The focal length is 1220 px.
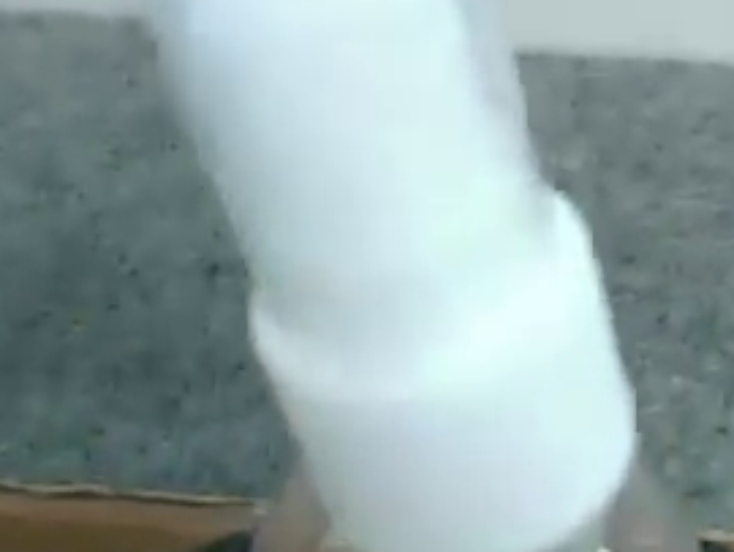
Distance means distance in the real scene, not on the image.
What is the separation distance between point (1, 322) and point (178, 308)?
3.3 cm

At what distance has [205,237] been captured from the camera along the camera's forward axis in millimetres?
242

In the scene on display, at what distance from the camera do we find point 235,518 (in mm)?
164

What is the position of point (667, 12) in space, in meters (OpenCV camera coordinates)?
(0.064, -0.056, 0.262)

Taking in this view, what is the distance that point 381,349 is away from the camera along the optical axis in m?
0.08

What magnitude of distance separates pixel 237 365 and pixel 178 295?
0.02 m

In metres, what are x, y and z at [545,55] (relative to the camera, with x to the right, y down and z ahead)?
(0.039, -0.048, 0.267)

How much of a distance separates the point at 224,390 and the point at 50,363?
3.3 centimetres

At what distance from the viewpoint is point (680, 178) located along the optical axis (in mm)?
241

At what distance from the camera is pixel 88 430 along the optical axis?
0.22 metres

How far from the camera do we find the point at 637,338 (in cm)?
22.0

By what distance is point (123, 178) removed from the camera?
253 mm

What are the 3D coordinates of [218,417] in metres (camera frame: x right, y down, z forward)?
(-0.026, 0.025, 0.217)

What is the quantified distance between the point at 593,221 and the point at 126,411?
3.74 inches

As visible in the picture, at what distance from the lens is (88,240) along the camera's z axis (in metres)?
0.24

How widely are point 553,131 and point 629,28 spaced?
3.3 cm

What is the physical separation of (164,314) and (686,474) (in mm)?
100

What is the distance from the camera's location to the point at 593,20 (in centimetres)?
26.6
